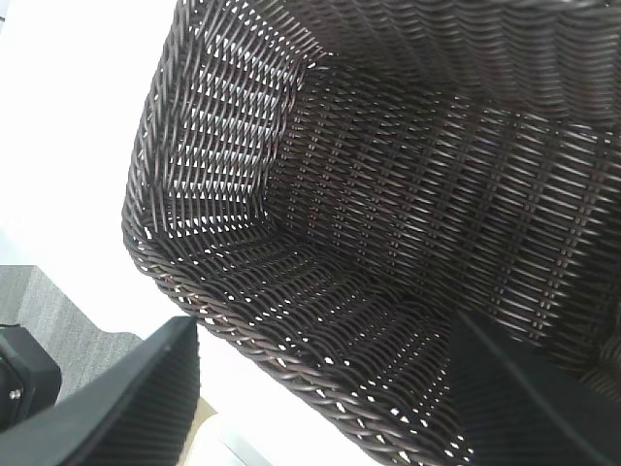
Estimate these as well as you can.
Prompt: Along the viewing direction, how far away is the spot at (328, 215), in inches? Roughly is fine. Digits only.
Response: 13

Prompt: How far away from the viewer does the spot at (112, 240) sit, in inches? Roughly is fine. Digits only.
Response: 18

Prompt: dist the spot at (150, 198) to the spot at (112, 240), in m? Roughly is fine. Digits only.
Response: 0.17

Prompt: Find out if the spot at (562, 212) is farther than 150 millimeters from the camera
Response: yes

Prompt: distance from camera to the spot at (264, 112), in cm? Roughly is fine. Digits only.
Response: 34

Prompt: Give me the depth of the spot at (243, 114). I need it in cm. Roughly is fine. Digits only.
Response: 33

